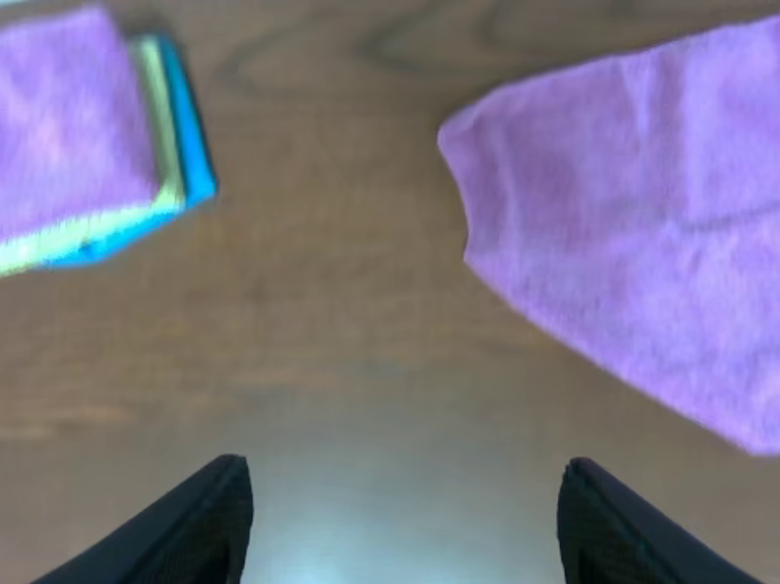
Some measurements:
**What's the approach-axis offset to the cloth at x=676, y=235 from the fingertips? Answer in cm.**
28.1

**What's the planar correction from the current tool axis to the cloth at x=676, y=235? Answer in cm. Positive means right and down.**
+19.5, +5.4

